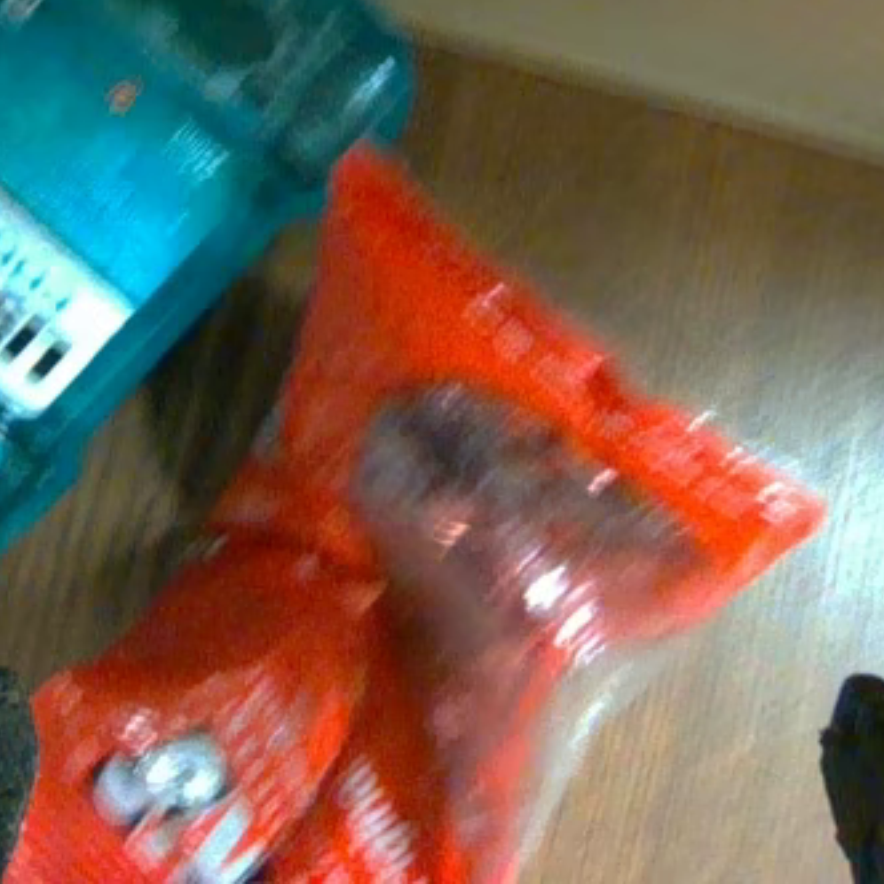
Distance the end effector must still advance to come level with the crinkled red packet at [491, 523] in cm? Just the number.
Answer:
4.6
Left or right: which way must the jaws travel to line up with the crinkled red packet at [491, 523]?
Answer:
right
